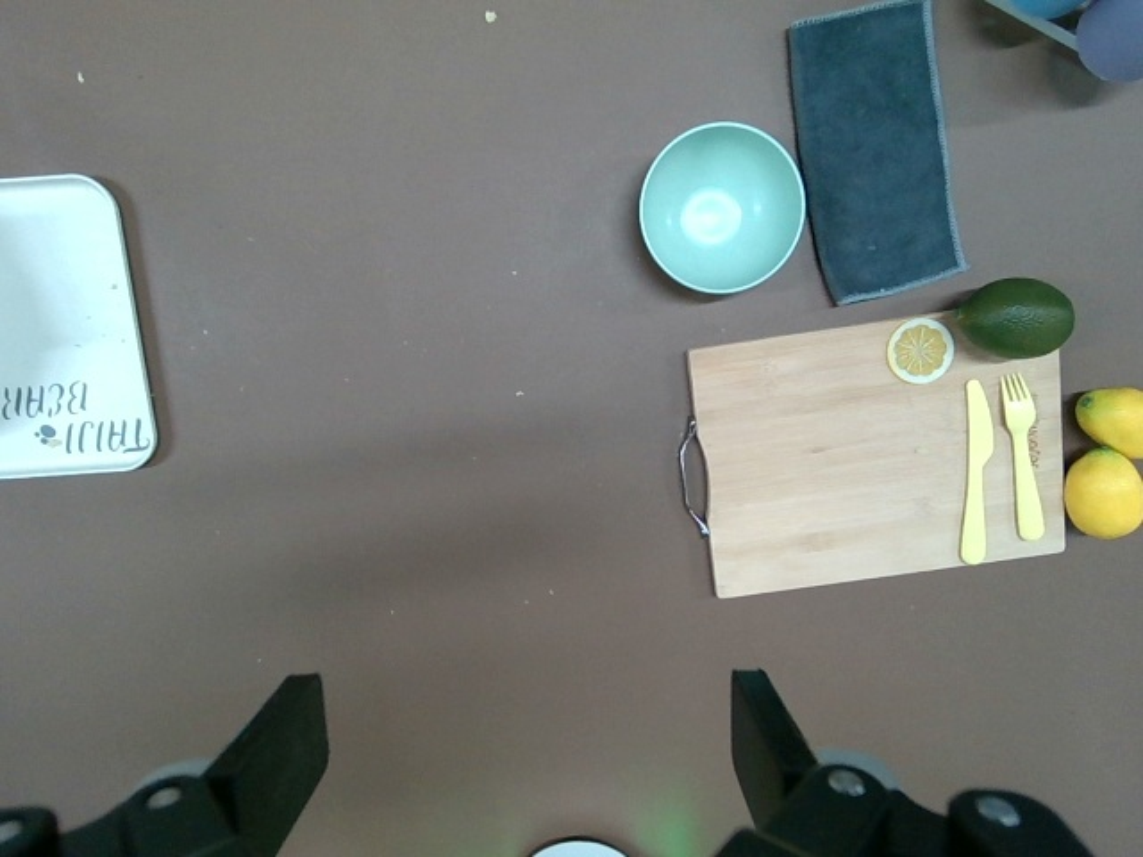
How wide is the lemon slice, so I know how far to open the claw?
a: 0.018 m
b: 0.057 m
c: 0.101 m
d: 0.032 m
b
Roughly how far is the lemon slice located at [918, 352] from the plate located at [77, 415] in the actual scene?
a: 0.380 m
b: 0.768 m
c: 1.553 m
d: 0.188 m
b
